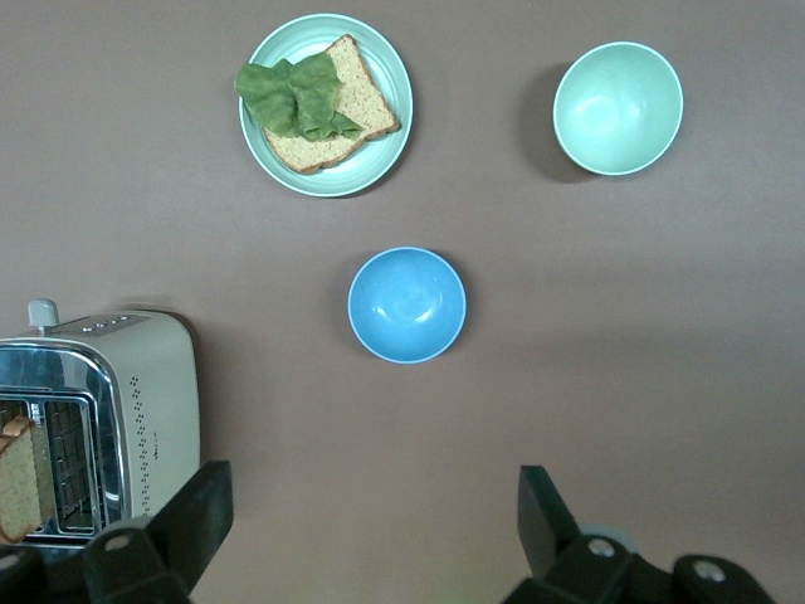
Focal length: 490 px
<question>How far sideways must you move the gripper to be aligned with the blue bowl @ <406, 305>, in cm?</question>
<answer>right 1.0 cm</answer>
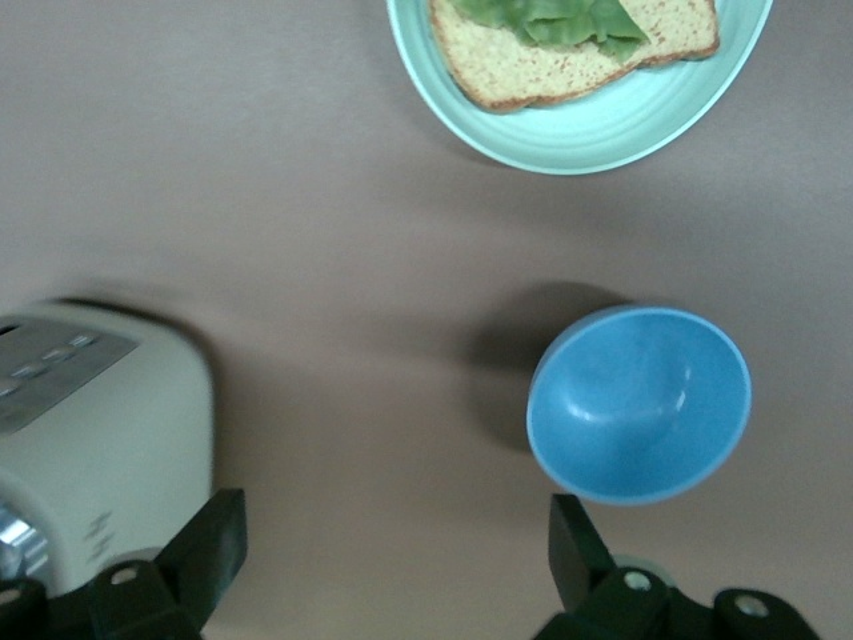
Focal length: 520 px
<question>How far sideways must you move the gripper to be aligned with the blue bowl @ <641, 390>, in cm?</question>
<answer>right 15.8 cm</answer>
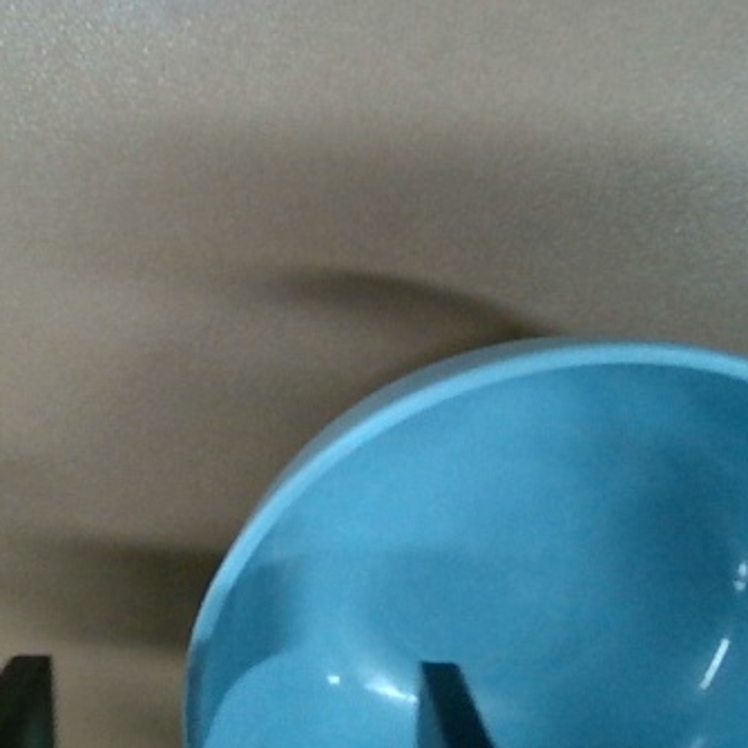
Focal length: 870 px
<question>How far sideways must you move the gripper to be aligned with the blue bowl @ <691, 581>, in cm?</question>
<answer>right 9.9 cm</answer>
